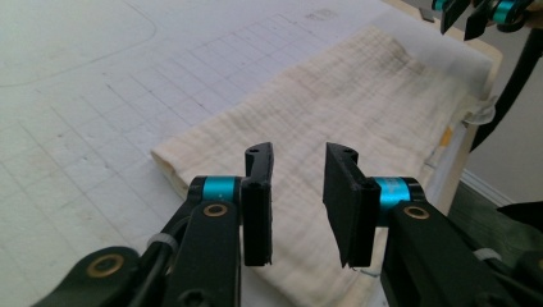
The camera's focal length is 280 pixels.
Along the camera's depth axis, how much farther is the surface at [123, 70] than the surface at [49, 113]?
Just about 3.9 centimeters.
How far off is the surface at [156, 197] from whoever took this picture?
I'd say 16.2 centimeters.
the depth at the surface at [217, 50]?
Around 26.5 centimeters.
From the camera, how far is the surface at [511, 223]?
The surface at [511, 223] sits about 29.9 centimeters away.
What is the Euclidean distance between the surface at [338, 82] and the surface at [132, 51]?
Straight line: 19.3 centimeters.
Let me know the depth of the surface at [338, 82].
Maybe 27.9 centimeters.
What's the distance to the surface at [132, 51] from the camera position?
About 23.7 centimeters from the camera.
